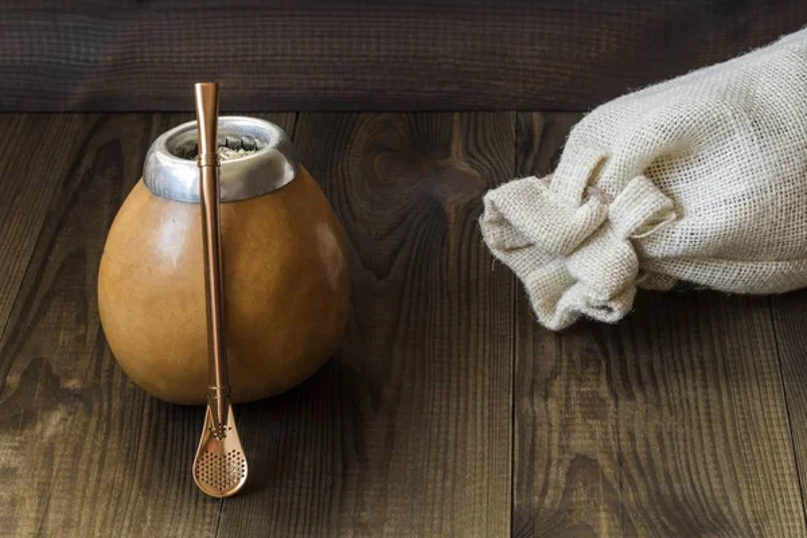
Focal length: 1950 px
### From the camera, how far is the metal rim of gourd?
0.750 meters

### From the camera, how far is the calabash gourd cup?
0.756 meters

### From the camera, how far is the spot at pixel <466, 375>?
0.826 meters

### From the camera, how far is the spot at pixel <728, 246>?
0.827 meters

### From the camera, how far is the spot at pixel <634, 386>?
0.819 meters

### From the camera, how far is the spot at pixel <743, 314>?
0.861 meters

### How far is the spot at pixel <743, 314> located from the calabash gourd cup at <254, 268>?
0.234 meters

